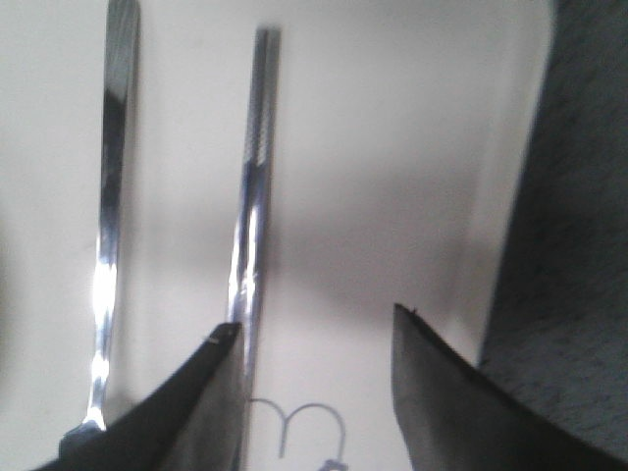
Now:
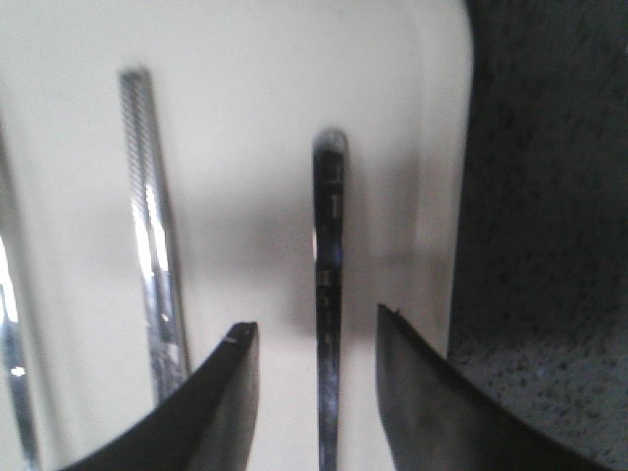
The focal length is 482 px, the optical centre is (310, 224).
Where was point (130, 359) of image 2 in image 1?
[217, 284]
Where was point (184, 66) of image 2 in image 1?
[311, 33]
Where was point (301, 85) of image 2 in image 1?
[403, 59]
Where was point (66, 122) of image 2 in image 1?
[202, 68]
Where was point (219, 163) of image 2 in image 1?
[324, 117]
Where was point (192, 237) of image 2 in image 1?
[291, 179]
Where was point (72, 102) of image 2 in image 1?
[210, 52]
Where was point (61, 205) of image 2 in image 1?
[183, 139]
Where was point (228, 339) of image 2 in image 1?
on the gripper
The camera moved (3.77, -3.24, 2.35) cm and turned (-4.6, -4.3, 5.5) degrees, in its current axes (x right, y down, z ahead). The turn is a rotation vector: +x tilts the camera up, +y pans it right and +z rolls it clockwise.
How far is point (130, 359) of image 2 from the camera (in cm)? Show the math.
Match in image 1: (217, 284)
Lens distortion: small
Corrected for the turn = (217, 284) rotated by (4.6, 4.3, -5.5) degrees = (259, 251)
Parallax in x = 259 - 130 = 129 px
Pixels from centre = 259 - 310 = -51 px
Depth = (focal length * move right - pixels from centre * move ahead) / parallax = (482 * 3.77 - (-51) * 2.35) / 129 = (1817.14 - (-119.85)) / 129 = 1936.99 / 129 = 15.0 cm
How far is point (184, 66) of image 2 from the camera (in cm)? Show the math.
Match in image 1: (311, 33)
Lens distortion: small
Corrected for the turn = (311, 33) rotated by (4.6, 4.3, -5.5) degrees = (327, -15)
Parallax in x = 327 - 184 = 143 px
Pixels from centre = 327 - 310 = 17 px
Depth = (focal length * move right - pixels from centre * move ahead) / parallax = (482 * 3.77 - 17 * 2.35) / 143 = (1817.14 - 39.95) / 143 = 1777.19 / 143 = 12.4 cm
